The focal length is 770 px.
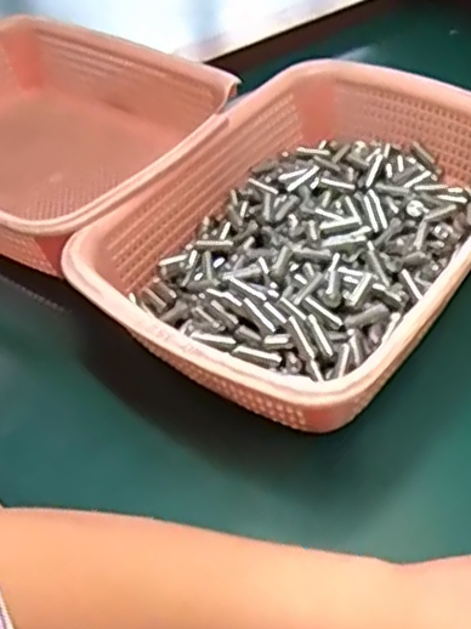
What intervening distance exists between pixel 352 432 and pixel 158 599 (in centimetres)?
16.9

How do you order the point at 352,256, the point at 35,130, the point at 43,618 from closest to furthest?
the point at 43,618, the point at 352,256, the point at 35,130

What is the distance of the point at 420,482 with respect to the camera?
446 millimetres

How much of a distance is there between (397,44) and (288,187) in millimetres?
276

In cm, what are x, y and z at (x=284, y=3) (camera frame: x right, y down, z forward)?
(8.7, -56.4, 134.9)

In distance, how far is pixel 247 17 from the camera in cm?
135.6

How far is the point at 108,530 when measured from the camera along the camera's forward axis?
0.36 metres

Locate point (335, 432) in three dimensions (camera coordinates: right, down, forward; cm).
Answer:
(5.8, 6.8, 45.5)

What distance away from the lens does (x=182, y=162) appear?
1.749 ft

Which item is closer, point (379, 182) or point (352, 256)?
point (352, 256)

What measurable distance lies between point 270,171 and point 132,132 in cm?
20.8

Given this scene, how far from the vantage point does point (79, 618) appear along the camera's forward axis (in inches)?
12.89

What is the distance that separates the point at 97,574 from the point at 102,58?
1.728 ft

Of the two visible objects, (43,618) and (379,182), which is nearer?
(43,618)

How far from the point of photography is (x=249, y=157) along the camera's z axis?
1.912 ft

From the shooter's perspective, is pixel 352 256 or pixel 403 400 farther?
pixel 352 256

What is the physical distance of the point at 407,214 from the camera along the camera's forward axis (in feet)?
1.75

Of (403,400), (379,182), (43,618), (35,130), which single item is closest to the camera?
(43,618)

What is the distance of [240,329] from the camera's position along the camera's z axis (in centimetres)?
47.2

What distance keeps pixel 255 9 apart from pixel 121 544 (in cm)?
119.1

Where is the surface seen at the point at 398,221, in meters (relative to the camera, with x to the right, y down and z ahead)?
(0.115, -0.065, 0.535)

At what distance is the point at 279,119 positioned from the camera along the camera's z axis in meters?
0.59

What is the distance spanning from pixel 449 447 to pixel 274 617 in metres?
0.17
